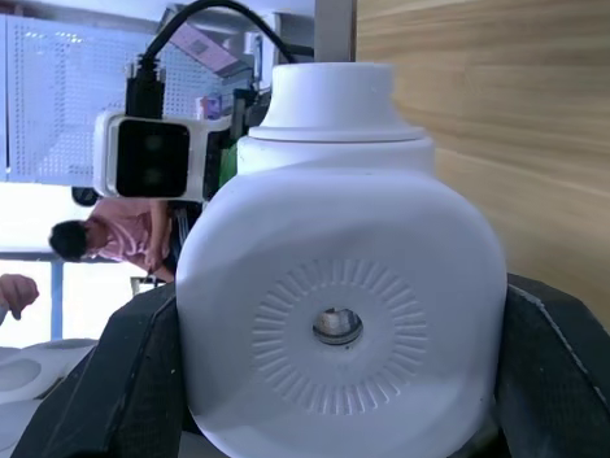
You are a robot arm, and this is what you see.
The depth of the spot at (240, 151) is 92 millimetres.
The spot at (357, 153) lies at a distance from the spot at (336, 70) of about 14 millimetres.
Between the spot at (336, 70) and the spot at (535, 82), the one that lies farther from the camera is the spot at (535, 82).
Measured from the camera, the spot at (334, 369) is 88 millimetres away.
In terms of distance to the camera, between the spot at (552, 225) and the spot at (357, 153) the larger belongs to the spot at (552, 225).
From where the picture was taken, the spot at (598, 157) is about 344 millimetres away.
The spot at (334, 369) lies at a distance from the spot at (240, 151) of about 42 millimetres.
Between the spot at (598, 157) and the spot at (552, 225), the distance is 57 millimetres.
